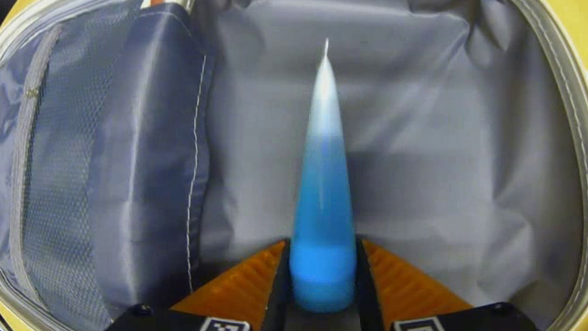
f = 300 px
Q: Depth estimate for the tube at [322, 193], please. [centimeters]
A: The depth is 12.9cm.
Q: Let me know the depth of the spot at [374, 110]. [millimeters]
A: Somewhere near 156mm.
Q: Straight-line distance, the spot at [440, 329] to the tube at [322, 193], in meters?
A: ~0.082m
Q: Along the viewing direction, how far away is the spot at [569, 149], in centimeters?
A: It's about 9.7cm away.
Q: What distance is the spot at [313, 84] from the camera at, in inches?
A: Depth: 6.3in.
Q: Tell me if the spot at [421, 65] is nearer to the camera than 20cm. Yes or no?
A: yes
